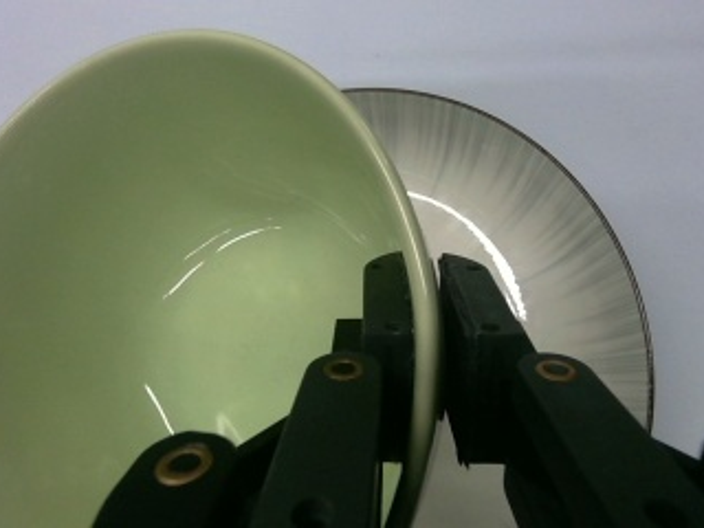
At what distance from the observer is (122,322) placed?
17.5 cm

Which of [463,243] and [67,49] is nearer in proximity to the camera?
[463,243]

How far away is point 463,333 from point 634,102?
0.139 metres

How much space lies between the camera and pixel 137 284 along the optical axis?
0.577 feet

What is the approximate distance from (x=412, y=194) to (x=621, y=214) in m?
0.070

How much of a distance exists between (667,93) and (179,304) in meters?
0.191

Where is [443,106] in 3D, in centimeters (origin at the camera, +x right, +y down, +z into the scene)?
(3.0, -5.1, 15.3)

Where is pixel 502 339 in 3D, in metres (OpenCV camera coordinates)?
(0.023, 0.011, 0.071)

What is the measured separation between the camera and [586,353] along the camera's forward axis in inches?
5.22

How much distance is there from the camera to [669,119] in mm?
157

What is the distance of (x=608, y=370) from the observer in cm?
12.7

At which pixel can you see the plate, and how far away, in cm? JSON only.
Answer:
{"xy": [544, 232], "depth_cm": 14.4}

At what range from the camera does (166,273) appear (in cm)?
17.8

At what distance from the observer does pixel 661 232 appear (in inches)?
5.77

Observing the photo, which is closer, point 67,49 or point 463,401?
point 463,401

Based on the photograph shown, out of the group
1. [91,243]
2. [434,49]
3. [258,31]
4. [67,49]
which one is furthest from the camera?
[67,49]

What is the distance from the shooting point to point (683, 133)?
15.4 cm

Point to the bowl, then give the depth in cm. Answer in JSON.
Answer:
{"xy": [157, 273], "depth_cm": 17.8}

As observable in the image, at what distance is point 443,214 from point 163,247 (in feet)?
0.327
